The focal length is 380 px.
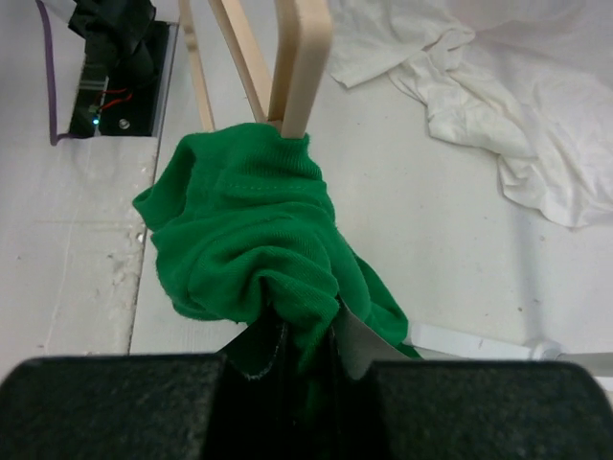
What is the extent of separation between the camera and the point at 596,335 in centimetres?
48.6

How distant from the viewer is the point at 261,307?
4.05 inches

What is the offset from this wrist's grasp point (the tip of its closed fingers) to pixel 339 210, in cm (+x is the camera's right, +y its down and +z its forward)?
(3.6, -5.3, 36.5)

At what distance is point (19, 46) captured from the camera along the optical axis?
0.548m

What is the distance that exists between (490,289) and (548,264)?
9.4cm

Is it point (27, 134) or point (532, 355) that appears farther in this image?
point (27, 134)

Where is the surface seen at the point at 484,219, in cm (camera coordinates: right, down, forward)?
(23.7, -2.2, 52.4)

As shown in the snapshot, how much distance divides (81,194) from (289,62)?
0.509m

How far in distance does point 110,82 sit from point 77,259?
256mm

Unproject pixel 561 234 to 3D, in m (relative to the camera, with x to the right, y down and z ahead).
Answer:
(0.349, -0.002, 0.525)

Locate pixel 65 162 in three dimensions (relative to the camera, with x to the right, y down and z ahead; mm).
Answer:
(-335, -99, 502)

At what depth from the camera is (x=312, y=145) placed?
540 mm

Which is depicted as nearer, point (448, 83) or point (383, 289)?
point (383, 289)

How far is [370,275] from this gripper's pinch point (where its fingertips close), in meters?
0.295

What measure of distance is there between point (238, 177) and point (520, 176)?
516 mm

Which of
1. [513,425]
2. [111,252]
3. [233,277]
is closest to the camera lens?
[513,425]

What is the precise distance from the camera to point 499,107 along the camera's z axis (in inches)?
21.10

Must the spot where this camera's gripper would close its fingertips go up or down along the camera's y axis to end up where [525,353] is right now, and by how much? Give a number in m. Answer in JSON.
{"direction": "down", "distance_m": 0.125}

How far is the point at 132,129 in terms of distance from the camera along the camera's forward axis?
519 mm

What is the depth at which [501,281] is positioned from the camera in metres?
0.499

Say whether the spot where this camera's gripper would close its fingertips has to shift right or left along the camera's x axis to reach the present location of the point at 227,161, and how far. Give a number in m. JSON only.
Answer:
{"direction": "left", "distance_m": 0.025}

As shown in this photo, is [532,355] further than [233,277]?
Yes

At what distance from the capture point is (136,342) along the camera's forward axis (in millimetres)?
446

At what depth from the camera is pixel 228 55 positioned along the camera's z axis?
575 millimetres

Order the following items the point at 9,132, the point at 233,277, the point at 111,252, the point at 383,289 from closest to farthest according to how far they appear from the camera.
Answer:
the point at 233,277, the point at 383,289, the point at 111,252, the point at 9,132

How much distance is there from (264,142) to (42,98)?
0.586m

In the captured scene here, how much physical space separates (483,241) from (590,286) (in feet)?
0.513
